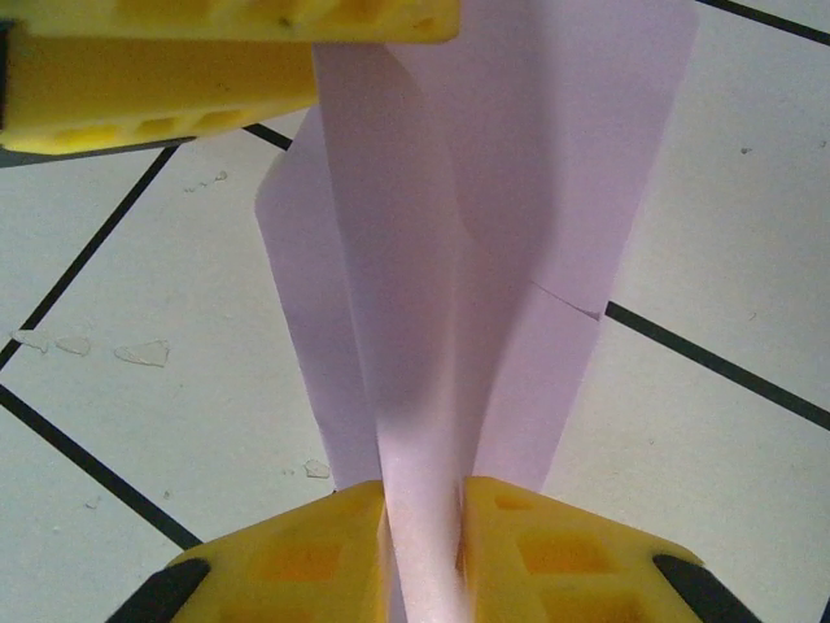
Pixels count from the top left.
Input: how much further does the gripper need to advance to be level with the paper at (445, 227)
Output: The forward offset of the paper at (445, 227) from the gripper's fingertips along the approach axis is 0.061 m.
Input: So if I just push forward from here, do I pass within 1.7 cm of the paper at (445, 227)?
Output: no
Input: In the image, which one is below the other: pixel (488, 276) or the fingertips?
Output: In the image, the fingertips are below pixel (488, 276).
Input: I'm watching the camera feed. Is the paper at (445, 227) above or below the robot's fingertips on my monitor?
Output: In the picture, the paper at (445, 227) is above the robot's fingertips.
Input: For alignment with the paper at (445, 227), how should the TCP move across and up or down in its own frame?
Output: Aligning the claw with the paper at (445, 227) in gripper coordinates takes 0.006 m to the right and 0.034 m up.
